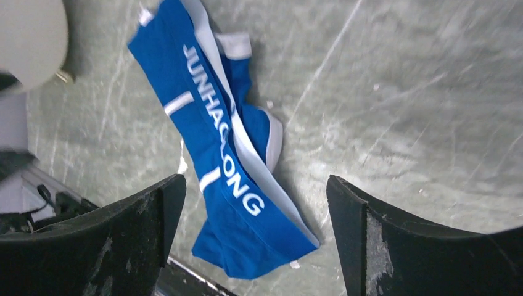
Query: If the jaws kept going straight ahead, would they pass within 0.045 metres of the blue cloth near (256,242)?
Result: no
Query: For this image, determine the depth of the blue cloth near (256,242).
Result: 0.237 metres
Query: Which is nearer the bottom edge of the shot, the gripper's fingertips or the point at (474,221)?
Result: the point at (474,221)
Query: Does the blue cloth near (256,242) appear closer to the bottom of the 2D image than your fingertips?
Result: yes
